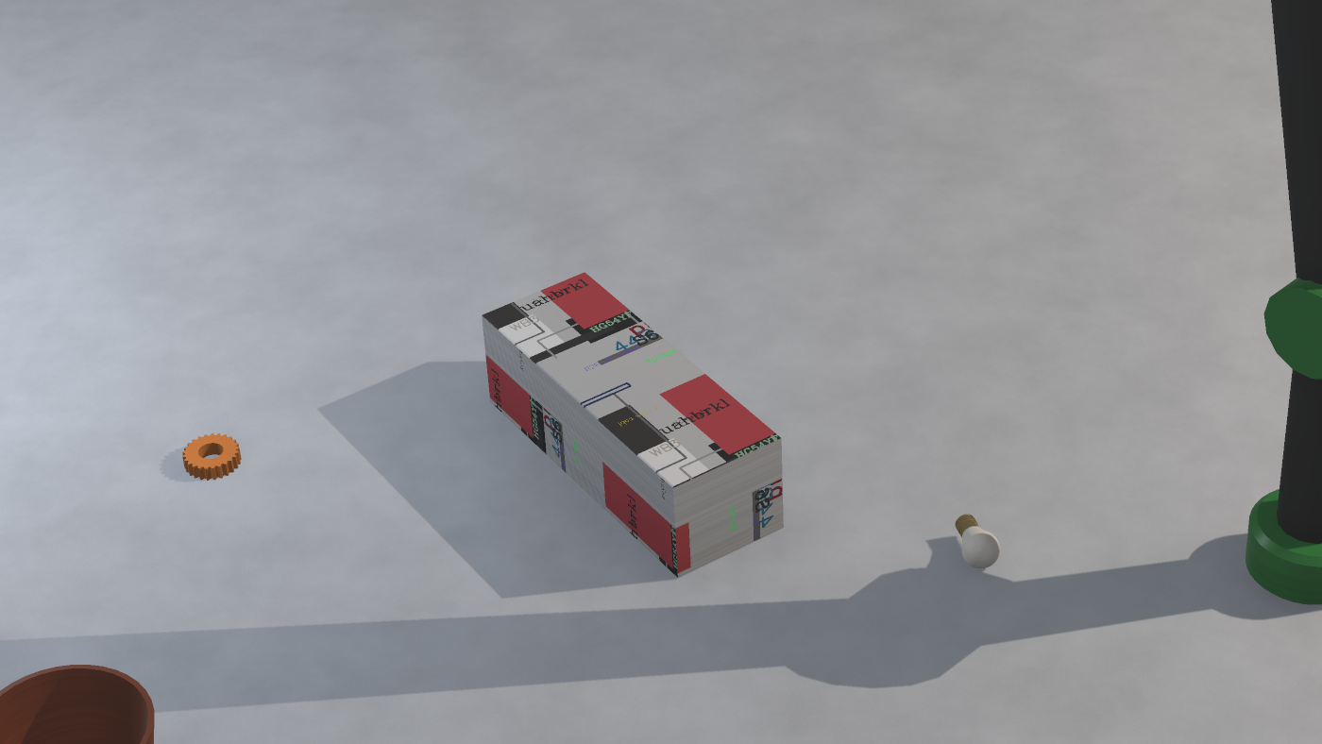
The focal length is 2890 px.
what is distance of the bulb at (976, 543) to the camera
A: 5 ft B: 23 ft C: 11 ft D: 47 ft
A: 5 ft
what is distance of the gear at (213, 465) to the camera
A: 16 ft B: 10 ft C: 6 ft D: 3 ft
C: 6 ft
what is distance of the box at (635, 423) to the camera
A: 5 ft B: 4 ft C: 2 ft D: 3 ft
A: 5 ft
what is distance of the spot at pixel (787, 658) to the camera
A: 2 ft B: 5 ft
B: 5 ft
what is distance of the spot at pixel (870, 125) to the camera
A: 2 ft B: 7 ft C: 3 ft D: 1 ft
B: 7 ft
